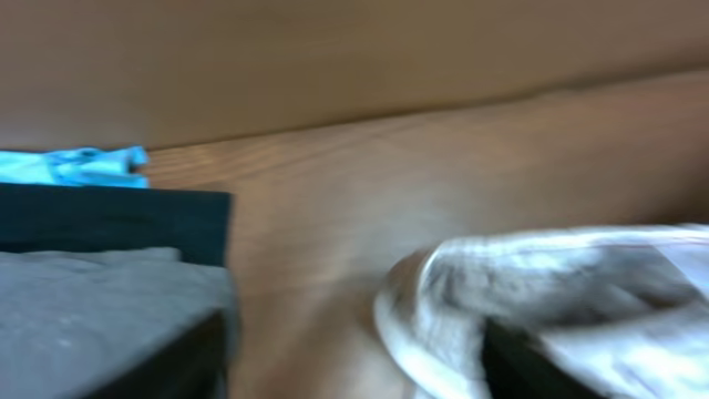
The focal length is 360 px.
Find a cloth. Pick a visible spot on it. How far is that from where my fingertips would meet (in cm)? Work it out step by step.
Where the fingertips would meet: at (353, 328), depth ≈ 9.5 cm
Cloth: at (82, 166), depth ≈ 34.1 cm
Forward = object depth - fingertip depth = 34.1 - 9.5 = 24.6 cm
Right of the fingertips ≈ -26.2 cm
Down from the fingertips ≈ -6.6 cm
Distance = √(forward² + right² + down²) = √(24.6² + (-26.2)² + (-6.6)²) = 36.5 cm
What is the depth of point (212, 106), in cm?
32.5
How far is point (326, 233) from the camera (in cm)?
37.0
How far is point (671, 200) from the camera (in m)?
0.396
